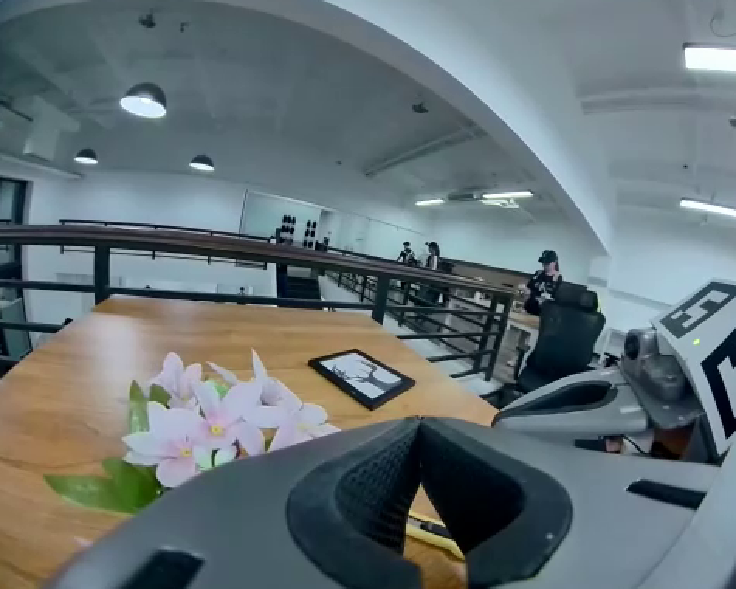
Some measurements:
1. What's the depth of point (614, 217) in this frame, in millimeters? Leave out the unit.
2757
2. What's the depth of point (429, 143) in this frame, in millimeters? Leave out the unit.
3761
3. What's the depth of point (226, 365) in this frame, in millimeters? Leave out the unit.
466
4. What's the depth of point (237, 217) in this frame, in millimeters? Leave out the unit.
5418
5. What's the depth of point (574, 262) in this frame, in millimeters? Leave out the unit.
3564
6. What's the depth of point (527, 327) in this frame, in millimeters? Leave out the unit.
1672
